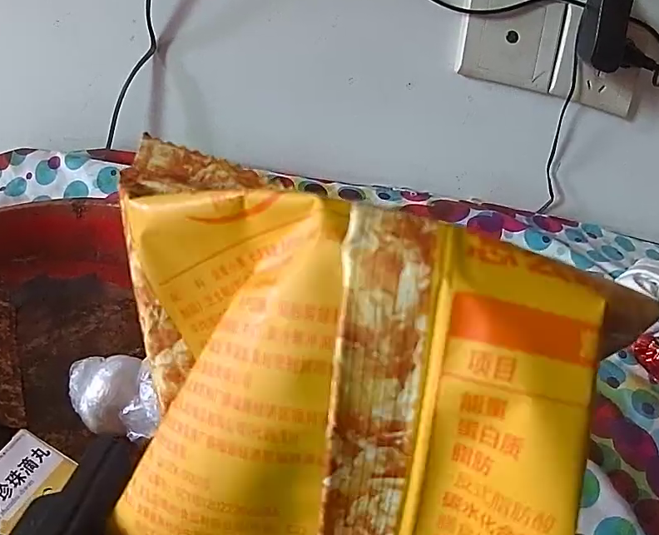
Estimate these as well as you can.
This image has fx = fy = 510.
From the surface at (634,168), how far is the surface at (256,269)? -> The distance is about 19.3 inches.
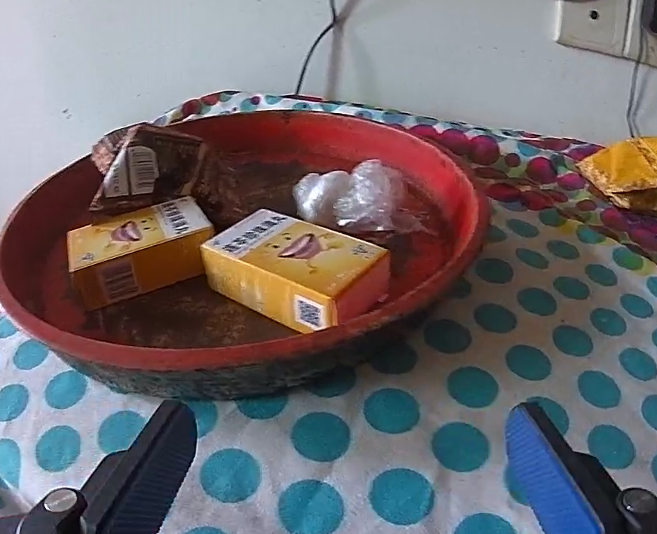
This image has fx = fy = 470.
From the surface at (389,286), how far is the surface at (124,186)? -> The distance is about 7.0 inches.
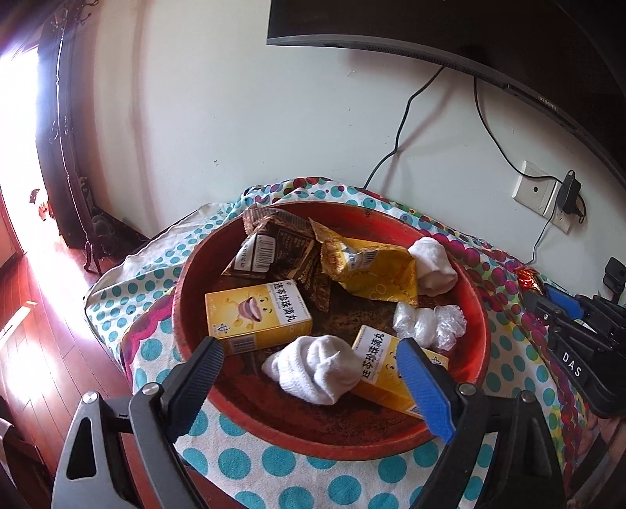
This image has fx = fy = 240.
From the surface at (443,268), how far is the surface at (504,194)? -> The distance is about 11.0 inches.
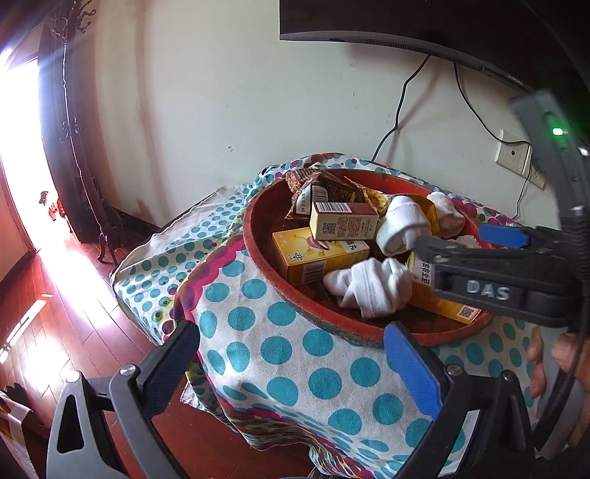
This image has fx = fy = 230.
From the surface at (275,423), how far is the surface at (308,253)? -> The distance is about 8.4 inches.
